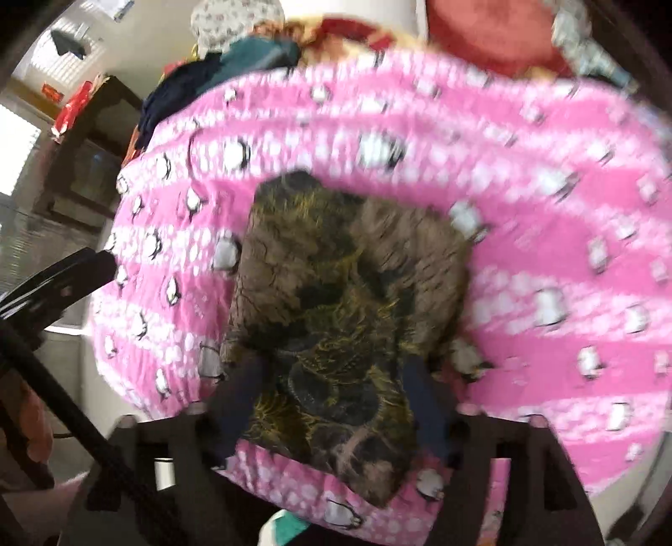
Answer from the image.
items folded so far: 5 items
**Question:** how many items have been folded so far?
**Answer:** 5 items have been folded so far.

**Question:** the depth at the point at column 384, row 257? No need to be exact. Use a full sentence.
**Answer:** Relative to the camera, the point at column 384, row 257 sits at a depth of 21 cm.

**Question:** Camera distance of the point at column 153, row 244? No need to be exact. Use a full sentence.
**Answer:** Relative to the camera, the point at column 153, row 244 sits at a depth of 34 cm.

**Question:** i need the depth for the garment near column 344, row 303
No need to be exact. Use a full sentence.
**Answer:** The camera's distance to the garment near column 344, row 303 comes out to 21 cm.

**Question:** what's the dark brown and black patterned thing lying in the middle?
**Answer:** it looks like a folded piece of clothing or cloth.

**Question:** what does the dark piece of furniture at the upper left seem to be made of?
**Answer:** it seems to be made of wood.

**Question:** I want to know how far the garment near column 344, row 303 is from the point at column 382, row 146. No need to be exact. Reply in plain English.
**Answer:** Straight-line distance, the garment near column 344, row 303 to the point at column 382, row 146: 16 cm.

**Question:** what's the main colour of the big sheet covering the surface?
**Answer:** it's mostly pink.

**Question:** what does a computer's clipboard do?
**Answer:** it temporarily holds stuff you've copied or cut so you can paste it somewhere else.

